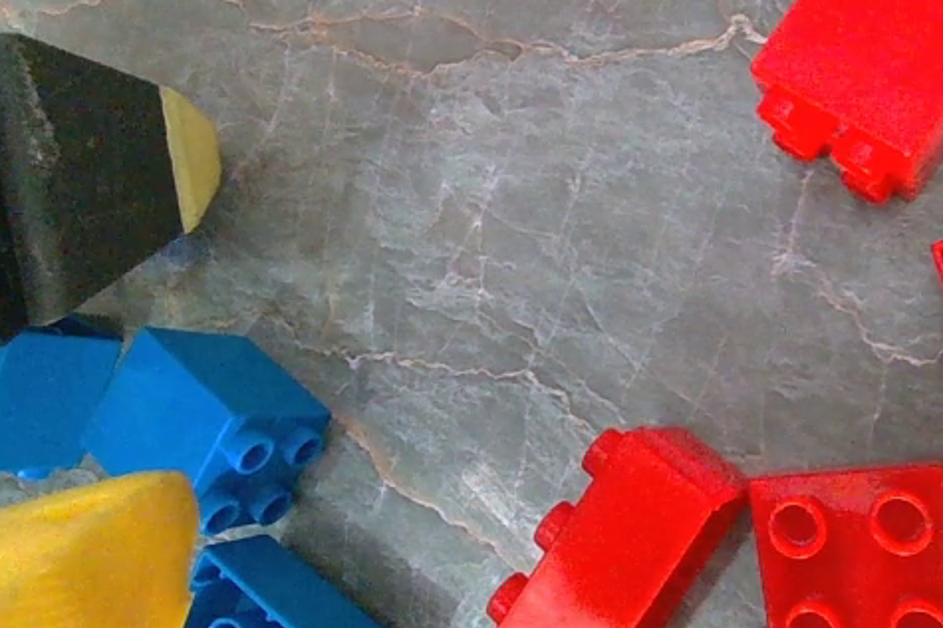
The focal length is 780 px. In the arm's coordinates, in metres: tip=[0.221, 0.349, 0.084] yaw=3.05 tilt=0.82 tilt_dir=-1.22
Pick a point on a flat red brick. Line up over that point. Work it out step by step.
Flat red brick: pixel (860, 571)
Going straight down, the gripper lands at: (681, 489)
Offset right in the picture ≈ 0.026 m
Offset up in the picture ≈ -0.013 m
Picture right, in the arm's axes = (cos(yaw), sin(yaw)) = (cos(3.05), sin(3.05)) = (-0.996, 0.091)
Picture up, in the arm's axes = (-sin(yaw), cos(yaw)) = (-0.091, -0.996)
Move = offset right × picture right + offset up × picture up = 0.026 × (-0.996, 0.091) + (-0.013) × (-0.091, -0.996) = (-0.025, 0.015) m
New position = tip + move = (0.221, 0.349) + (-0.025, 0.015) = (0.196, 0.364) m
Length of the move = √((-0.025)² + 0.015²) = 0.029 m
Lined up before the move (within 0.02 m)? 0.029 ≥ 0.02, so no
